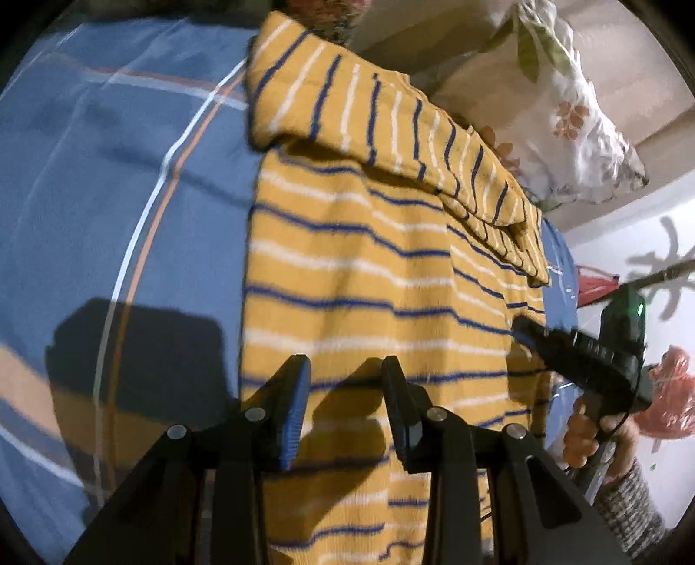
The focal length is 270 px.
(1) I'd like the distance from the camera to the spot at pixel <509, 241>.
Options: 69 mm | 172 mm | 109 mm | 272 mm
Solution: 272 mm
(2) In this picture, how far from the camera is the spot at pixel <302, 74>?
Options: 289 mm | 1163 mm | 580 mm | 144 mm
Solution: 144 mm
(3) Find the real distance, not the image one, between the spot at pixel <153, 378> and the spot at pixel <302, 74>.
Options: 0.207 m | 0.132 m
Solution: 0.207 m
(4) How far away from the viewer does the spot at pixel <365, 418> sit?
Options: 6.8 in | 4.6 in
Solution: 4.6 in
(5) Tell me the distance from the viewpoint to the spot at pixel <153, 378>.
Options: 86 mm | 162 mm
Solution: 86 mm
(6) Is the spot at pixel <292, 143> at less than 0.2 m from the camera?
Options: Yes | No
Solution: Yes
